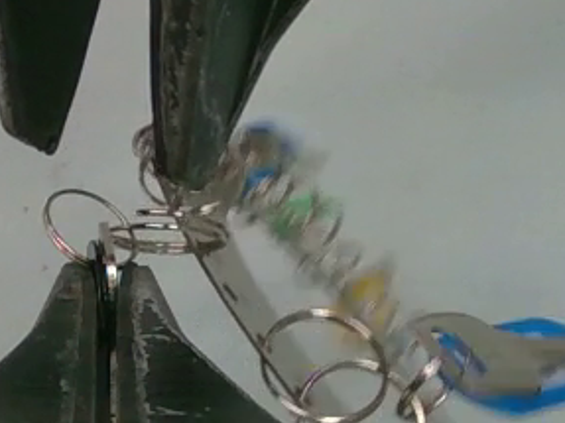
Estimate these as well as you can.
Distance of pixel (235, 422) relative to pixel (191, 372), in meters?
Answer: 0.014 meters
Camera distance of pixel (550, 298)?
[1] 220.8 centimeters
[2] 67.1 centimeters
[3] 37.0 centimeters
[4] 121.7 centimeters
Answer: 3
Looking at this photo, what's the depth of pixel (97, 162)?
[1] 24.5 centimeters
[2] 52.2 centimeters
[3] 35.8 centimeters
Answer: 2
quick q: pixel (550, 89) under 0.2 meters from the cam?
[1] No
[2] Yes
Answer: 1
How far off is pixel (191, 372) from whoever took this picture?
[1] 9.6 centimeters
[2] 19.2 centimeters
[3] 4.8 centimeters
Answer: 1
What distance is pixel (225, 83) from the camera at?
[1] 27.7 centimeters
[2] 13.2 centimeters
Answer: 2
